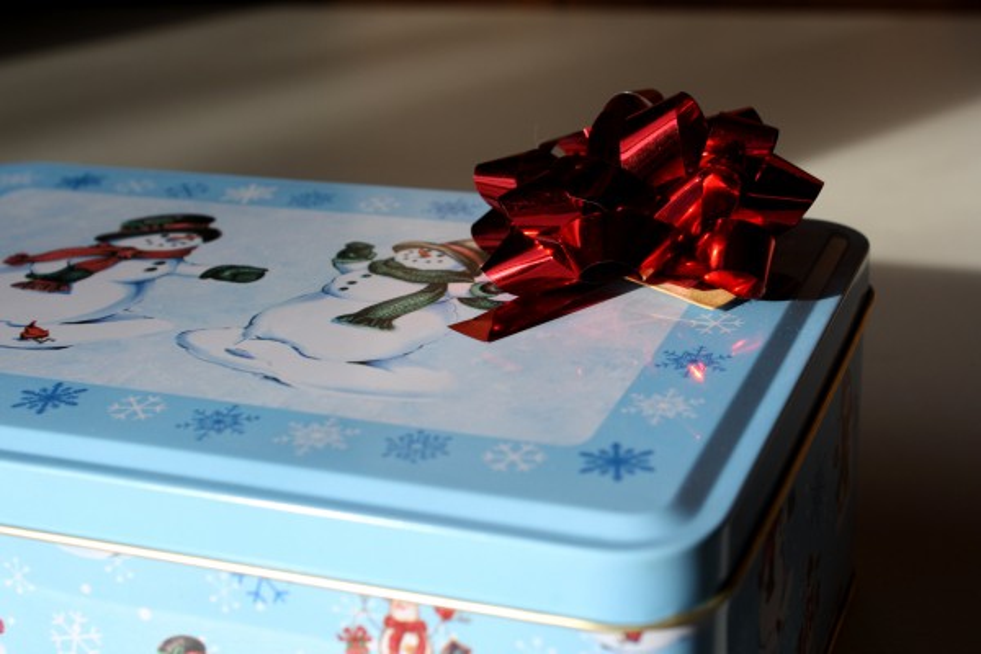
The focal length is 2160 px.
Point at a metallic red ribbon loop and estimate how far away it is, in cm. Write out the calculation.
Position in the image: (636, 208)
Opposite edges: (483, 247), (800, 169)
Apparent size = √((800 - 483)² + (247 - 169)²) = 326 px
True size ≈ 7.7 cm
Depth = focal length · true size / apparent size = 2160 · 7.7 / 326 = 51.0 cm
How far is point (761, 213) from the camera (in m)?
0.51
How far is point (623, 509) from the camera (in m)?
0.41
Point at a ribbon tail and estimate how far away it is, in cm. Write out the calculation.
Position in the image: (538, 309)
Opposite edges: (455, 331), (635, 283)
Apparent size = √((635 - 455)² + (331 - 283)²) = 186 px
True size ≈ 4.3 cm
Depth = focal length · true size / apparent size = 2160 · 4.3 / 186 = 49.9 cm
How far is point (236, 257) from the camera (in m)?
0.55
